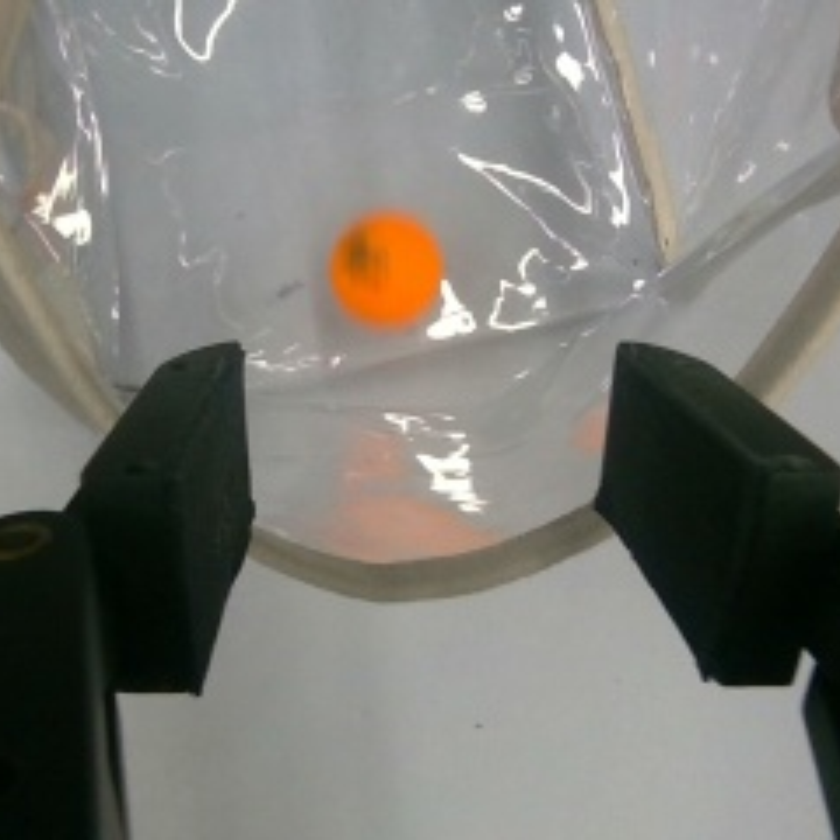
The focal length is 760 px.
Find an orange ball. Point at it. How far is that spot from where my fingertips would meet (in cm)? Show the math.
Where the fingertips would meet: pixel (433, 463), depth ≈ 11.2 cm
Orange ball: pixel (386, 253), depth ≈ 31.1 cm
Ahead = object depth - fingertip depth = 31.1 - 11.2 = 19.9 cm
Right of the fingertips ≈ -0.3 cm
Down from the fingertips ≈ -7.4 cm
Straight-line distance = √(ahead² + right² + down²) = √(19.9² + (-0.3)² + (-7.4)²) = 21.2 cm
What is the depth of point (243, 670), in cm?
30.8
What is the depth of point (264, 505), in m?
0.311
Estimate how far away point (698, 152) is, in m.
0.309
